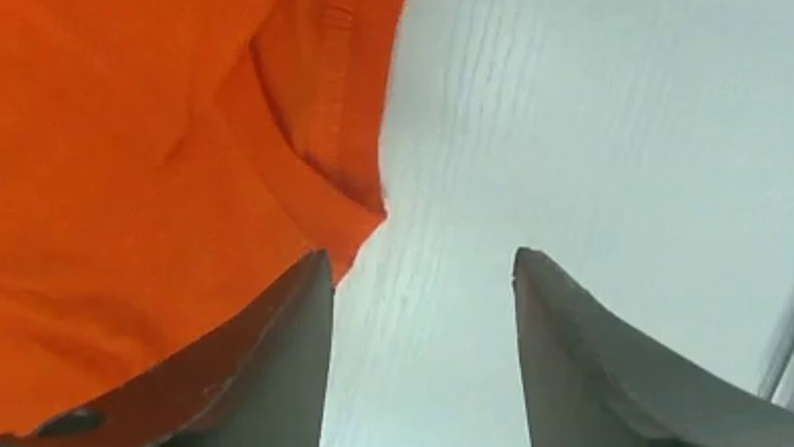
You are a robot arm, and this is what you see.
How far does the arm still need to advance before the fingertips are even with the collar located at (x=366, y=25)? In centimeters, please.

Roughly 13.9 cm.

Follow the gripper's pointing line: does it get within 4 cm of the collar located at (x=366, y=25)?

No.

